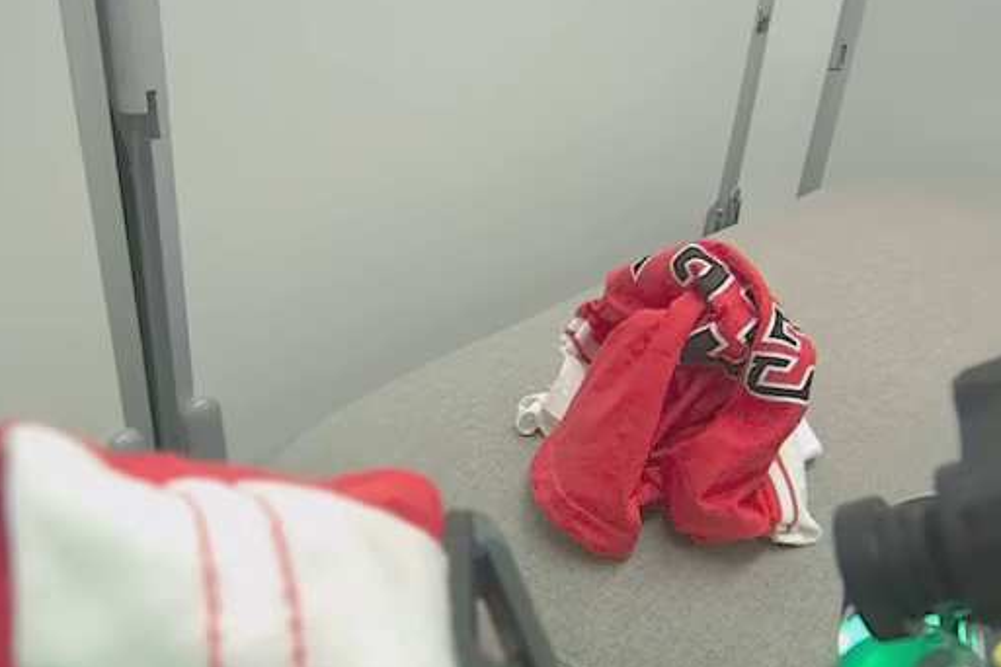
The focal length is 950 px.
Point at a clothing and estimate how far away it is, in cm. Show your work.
Pixel: (668, 410)
Endpoints: (657, 254), (677, 528)
Size in pixels = sqrt((677 - 657)^2 + (528 - 254)^2) = 275 px
Real size: about 14.4 cm
Depth = focal length * real size / size in pixels = 950 * 14.4 / 275 = 49.7 cm
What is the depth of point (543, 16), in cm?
100.7
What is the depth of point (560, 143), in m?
1.135
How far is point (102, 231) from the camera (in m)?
0.700
